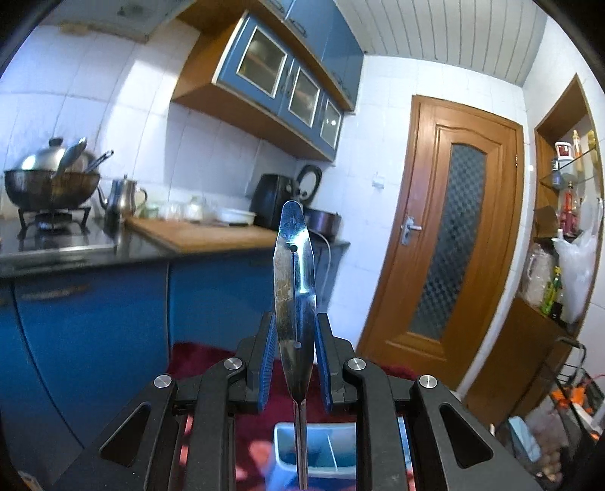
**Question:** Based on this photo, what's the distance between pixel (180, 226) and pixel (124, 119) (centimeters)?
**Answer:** Approx. 52.1 cm

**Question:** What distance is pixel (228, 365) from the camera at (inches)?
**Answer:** Approx. 2.9 in

